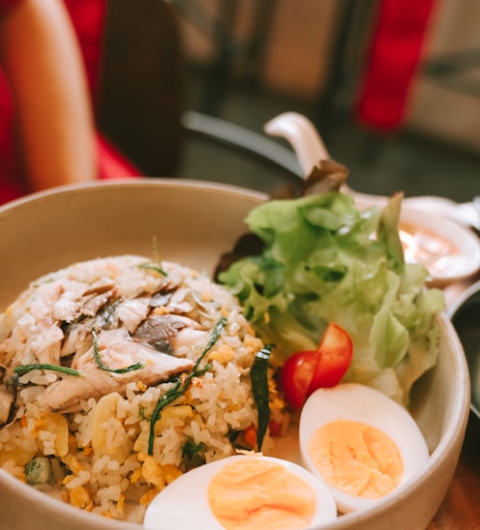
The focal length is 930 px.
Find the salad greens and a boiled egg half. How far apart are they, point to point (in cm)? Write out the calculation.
Salad greens: at (341, 288), depth ~ 32.0 cm
Boiled egg half: at (242, 497), depth ~ 25.8 cm
Gap in the image plane ~ 6.6 cm
Depth gap = 32.0 - 25.8 = 6.2 cm
Distance = sqrt(gap in the image plane**2 + depth gap**2) = sqrt(6.6**2 + 6.2**2) = 9.1 cm
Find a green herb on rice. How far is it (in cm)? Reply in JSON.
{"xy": [184, 384], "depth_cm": 27.5}
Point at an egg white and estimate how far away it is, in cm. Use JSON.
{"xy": [195, 497], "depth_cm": 25.7}
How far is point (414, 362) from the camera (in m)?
0.303
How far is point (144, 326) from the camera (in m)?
0.286
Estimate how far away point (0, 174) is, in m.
0.424
